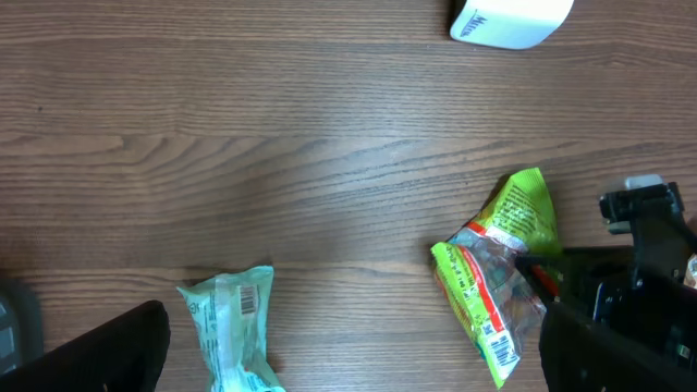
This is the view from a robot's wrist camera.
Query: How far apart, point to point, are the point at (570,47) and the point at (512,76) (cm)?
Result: 6.9 cm
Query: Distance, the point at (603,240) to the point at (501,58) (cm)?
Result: 21.9 cm
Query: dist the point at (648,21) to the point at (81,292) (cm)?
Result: 62.3 cm
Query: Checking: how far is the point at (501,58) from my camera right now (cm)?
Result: 35.1 cm
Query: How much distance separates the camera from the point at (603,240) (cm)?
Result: 37.0 cm
